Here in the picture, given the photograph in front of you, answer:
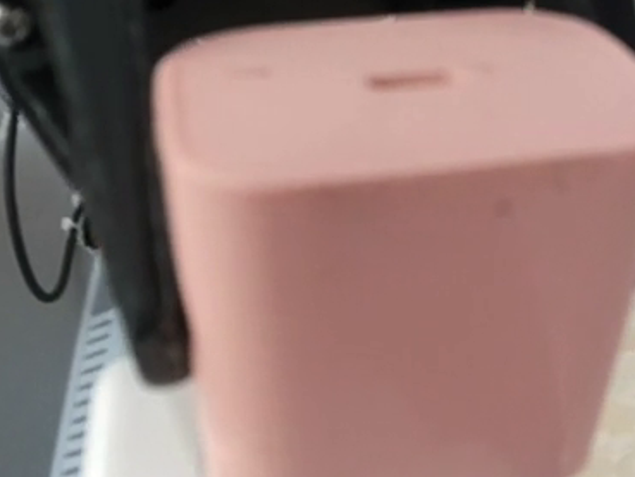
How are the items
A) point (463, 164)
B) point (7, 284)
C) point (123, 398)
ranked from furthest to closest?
point (7, 284)
point (123, 398)
point (463, 164)

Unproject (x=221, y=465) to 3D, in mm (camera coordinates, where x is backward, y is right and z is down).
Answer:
(-76, -8, 20)

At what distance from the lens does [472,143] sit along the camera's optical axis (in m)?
0.060

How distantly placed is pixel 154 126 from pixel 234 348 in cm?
2.0

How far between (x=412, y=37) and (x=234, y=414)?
0.035m

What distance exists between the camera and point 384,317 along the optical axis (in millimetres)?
64

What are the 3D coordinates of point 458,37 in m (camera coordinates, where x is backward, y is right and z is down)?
(-0.075, 0.012, -0.018)

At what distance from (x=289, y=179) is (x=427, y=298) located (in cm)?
1.4

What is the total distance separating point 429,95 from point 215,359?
0.086 feet

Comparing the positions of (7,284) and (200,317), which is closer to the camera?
(200,317)

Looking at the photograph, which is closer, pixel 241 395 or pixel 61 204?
pixel 241 395

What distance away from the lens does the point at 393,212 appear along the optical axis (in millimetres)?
59

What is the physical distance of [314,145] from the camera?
0.060 meters

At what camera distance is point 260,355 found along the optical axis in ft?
0.213

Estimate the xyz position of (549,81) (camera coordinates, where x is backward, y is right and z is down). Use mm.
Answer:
(-68, 19, -12)

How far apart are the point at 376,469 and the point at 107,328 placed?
0.466m

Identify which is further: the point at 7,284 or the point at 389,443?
the point at 7,284

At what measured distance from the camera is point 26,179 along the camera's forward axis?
0.693 meters

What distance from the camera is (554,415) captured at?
7.3 centimetres

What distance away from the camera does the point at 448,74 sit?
0.228 feet

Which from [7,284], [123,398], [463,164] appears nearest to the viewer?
[463,164]

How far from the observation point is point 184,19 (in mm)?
124
